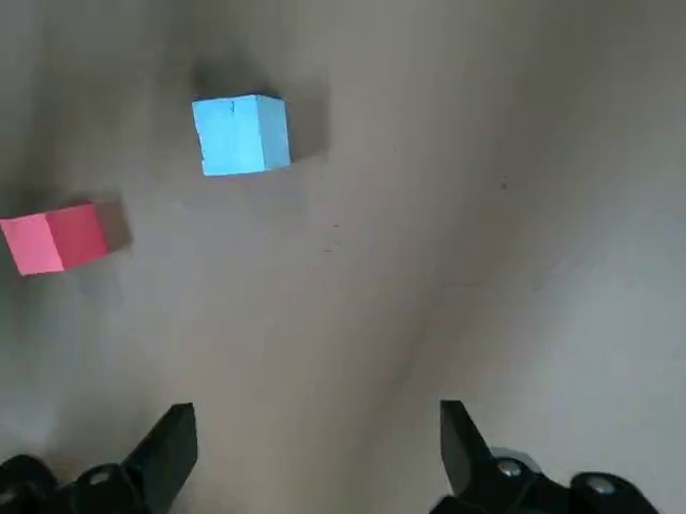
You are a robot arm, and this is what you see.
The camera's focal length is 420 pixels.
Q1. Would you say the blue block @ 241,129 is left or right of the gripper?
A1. It's left for the blue block @ 241,129.

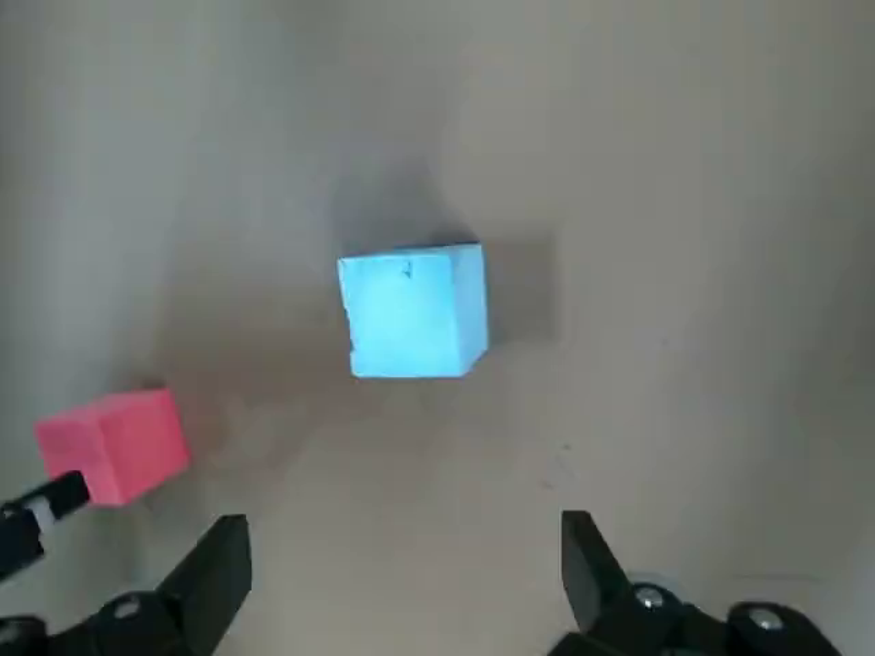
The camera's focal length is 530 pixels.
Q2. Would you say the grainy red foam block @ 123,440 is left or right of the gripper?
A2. It's left for the grainy red foam block @ 123,440.

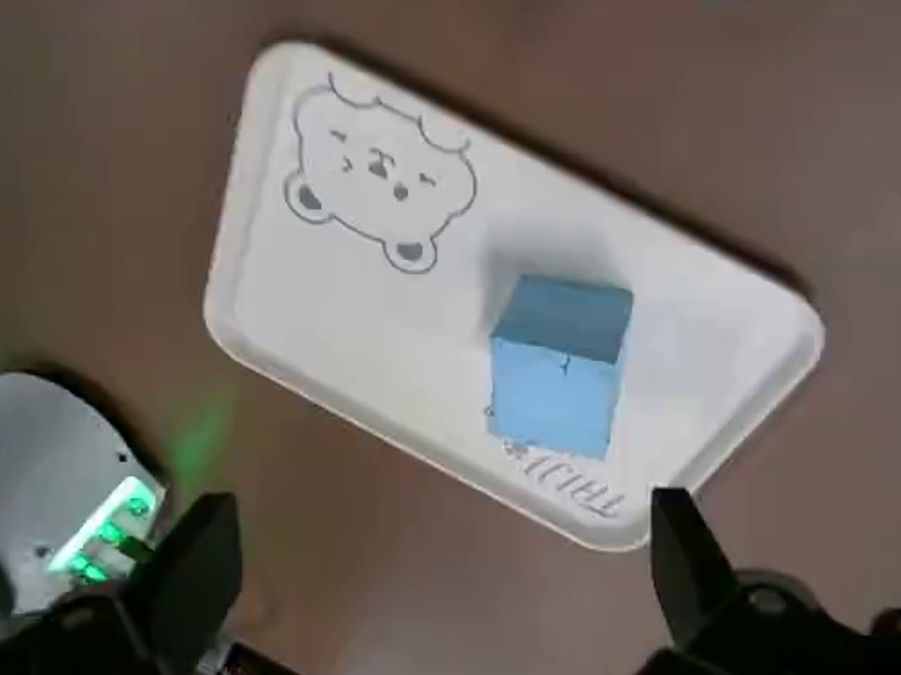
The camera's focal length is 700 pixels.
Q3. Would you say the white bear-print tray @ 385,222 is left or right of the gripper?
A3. It's left for the white bear-print tray @ 385,222.

